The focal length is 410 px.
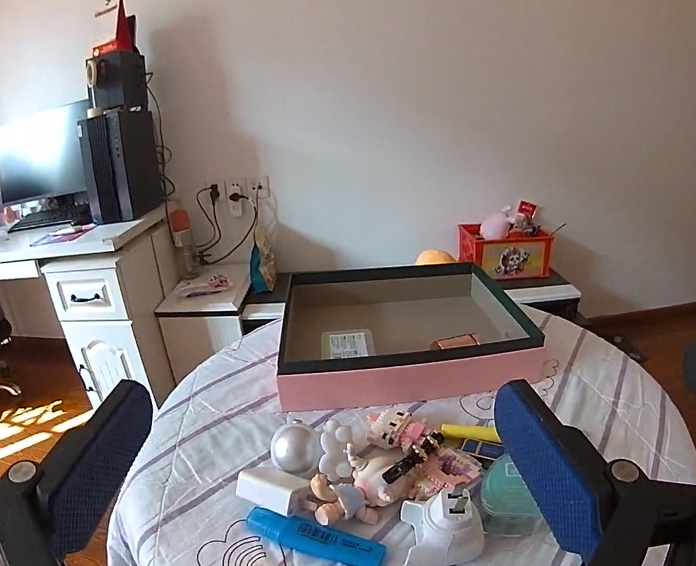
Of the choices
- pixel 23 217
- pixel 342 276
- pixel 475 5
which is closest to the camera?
pixel 342 276

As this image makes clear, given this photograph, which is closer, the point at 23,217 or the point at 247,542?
the point at 247,542

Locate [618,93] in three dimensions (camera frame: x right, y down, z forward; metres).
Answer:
(1.227, -0.815, 1.417)

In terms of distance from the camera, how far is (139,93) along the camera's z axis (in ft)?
4.026

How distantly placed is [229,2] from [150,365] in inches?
53.55

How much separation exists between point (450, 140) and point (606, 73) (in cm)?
84.9

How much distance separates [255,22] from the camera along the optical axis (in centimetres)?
130.2

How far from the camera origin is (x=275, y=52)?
135.0cm

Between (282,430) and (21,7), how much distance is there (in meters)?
2.198

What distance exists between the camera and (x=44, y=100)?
1.334 meters

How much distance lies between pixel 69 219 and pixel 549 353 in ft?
5.173

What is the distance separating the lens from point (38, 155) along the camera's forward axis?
127.1 cm

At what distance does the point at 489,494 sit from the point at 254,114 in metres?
1.475

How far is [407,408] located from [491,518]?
0.517 ft

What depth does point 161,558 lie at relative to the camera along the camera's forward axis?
23.4 cm

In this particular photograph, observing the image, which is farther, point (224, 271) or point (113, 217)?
point (224, 271)

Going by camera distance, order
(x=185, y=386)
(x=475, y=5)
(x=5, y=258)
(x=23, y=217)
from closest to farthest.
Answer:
(x=185, y=386)
(x=5, y=258)
(x=475, y=5)
(x=23, y=217)

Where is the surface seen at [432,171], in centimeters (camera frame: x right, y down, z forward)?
(32.9, -42.4, 152.8)

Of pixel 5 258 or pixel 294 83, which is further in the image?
pixel 294 83

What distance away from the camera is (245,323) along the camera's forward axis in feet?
4.321

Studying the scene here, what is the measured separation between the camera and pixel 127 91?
1.148 m

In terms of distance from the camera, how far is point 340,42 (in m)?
1.347

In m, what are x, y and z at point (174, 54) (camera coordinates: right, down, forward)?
(-0.661, -0.879, 1.322)
